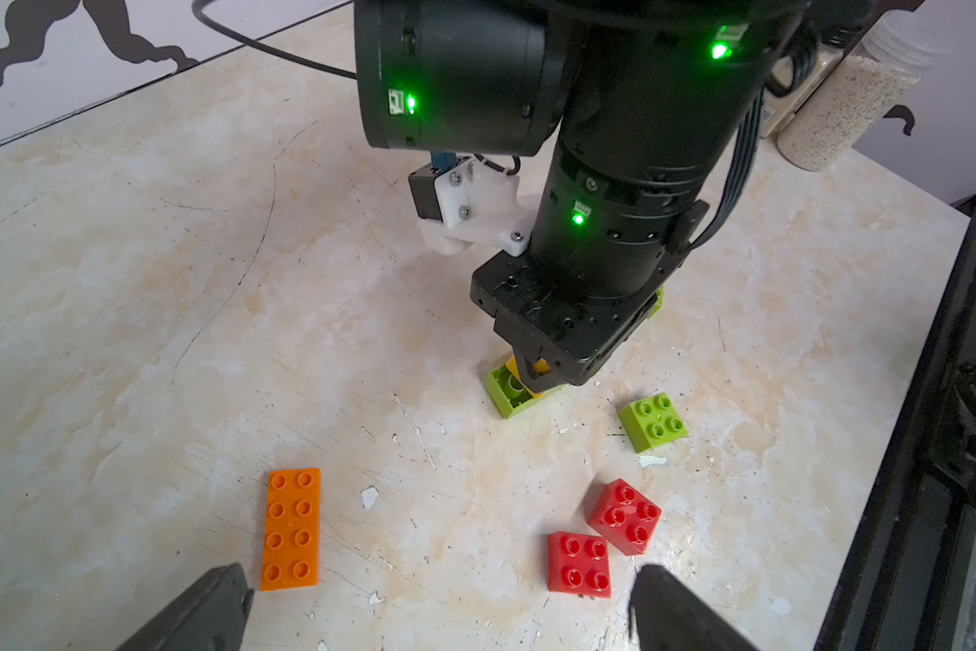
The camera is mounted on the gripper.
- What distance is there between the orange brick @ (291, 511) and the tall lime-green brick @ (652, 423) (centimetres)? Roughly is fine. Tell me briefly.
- Going straight from the orange brick @ (291, 511) to the tall lime-green brick @ (652, 423) covers 25 centimeters.
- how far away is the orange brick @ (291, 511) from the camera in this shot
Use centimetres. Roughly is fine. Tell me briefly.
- The z-distance from the camera to the orange brick @ (291, 511) is 26 centimeters.
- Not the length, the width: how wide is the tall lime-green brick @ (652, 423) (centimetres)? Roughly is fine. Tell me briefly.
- The real-world width of the tall lime-green brick @ (652, 423) is close to 4 centimeters.
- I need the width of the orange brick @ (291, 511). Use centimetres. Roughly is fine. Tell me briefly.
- Width-wise, the orange brick @ (291, 511) comes in at 3 centimeters.
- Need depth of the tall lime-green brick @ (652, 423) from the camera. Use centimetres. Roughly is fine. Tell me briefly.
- The range from the camera to the tall lime-green brick @ (652, 423) is 30 centimeters.
